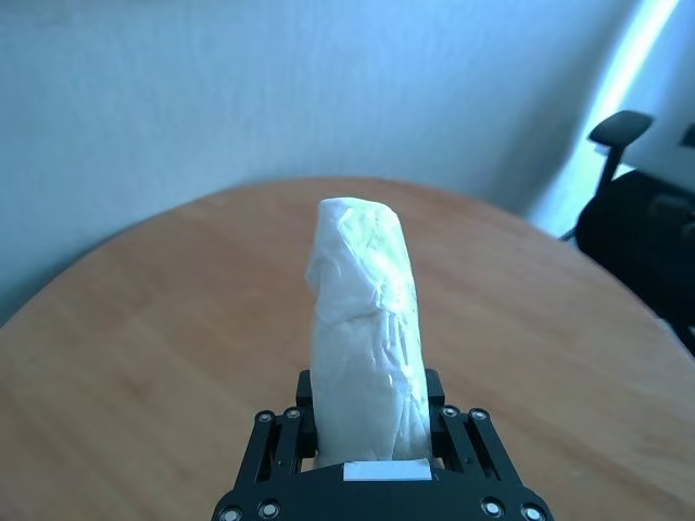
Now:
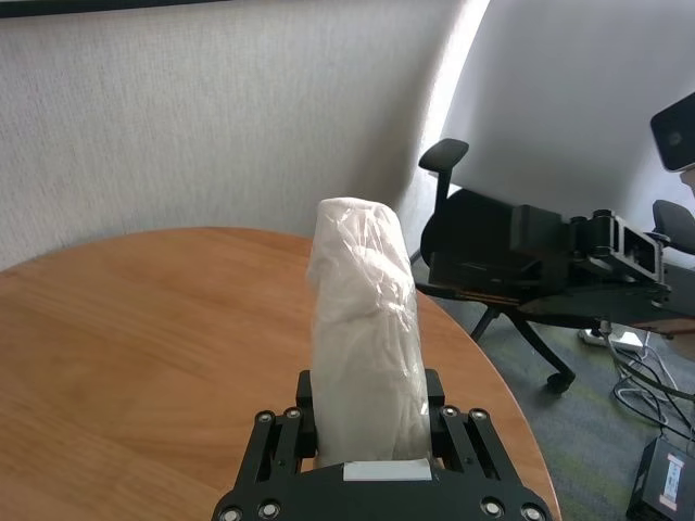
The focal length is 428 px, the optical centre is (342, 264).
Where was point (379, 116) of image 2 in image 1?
[552, 80]
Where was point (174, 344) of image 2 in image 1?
hidden
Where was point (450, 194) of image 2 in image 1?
[617, 176]
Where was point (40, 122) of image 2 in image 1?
[243, 62]
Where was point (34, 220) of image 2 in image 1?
[224, 155]
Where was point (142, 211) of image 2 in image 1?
[311, 157]
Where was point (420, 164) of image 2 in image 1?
[590, 136]
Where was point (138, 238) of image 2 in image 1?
[307, 181]
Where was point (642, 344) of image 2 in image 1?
out of view
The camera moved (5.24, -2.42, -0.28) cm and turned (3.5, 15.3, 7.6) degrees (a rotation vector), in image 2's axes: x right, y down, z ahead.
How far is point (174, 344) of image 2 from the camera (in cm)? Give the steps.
Same point in image 1: hidden, so can't triangulate
Estimated depth ~ 40.0 cm
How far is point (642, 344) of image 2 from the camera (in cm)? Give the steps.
Same point in image 1: out of view, so can't triangulate
Estimated depth ~ 151.5 cm
